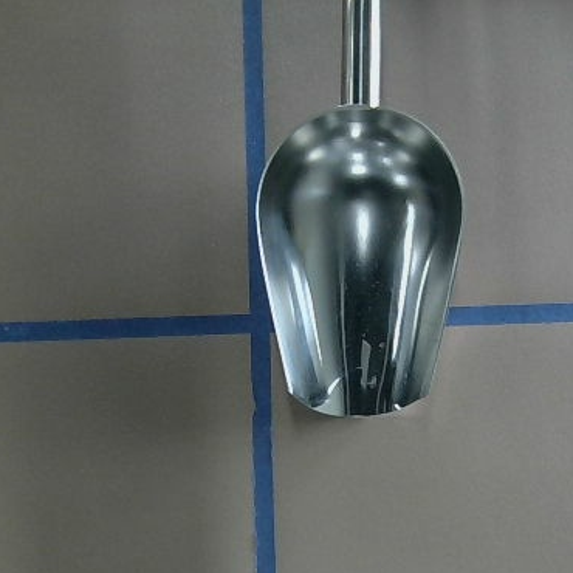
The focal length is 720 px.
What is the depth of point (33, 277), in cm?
36.5
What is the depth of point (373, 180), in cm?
33.2
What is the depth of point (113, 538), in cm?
35.8
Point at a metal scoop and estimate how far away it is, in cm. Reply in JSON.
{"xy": [361, 197], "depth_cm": 33.3}
